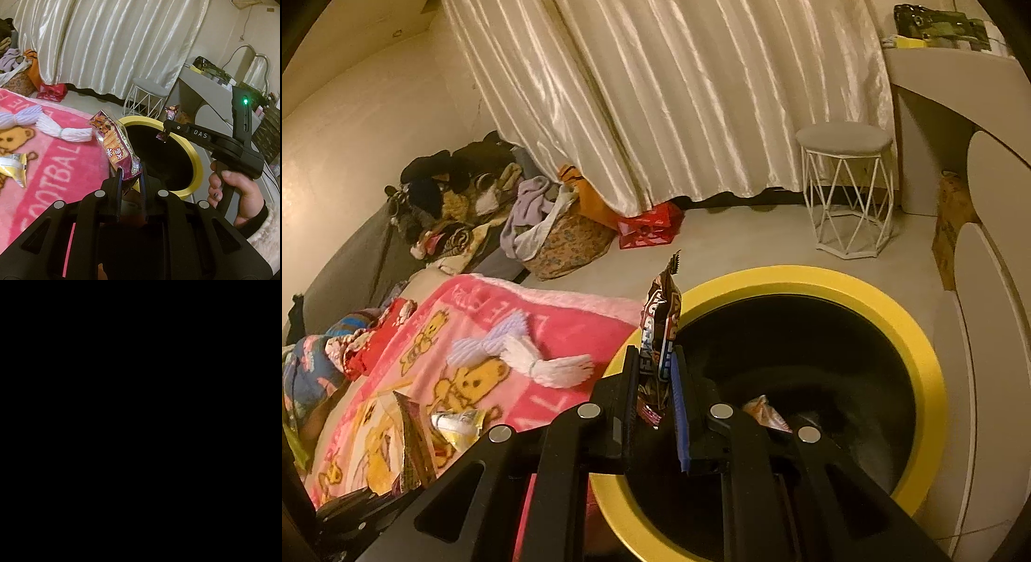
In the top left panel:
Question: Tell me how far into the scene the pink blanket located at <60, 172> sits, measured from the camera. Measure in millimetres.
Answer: 205 mm

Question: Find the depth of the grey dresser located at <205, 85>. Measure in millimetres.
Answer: 784 mm

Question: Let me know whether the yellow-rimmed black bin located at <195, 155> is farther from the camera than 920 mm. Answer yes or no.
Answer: no

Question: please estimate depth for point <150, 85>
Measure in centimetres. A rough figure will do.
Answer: 114 cm

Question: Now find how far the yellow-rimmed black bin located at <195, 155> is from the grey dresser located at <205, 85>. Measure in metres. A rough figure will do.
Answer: 0.65 m

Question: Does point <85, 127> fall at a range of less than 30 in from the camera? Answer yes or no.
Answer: yes

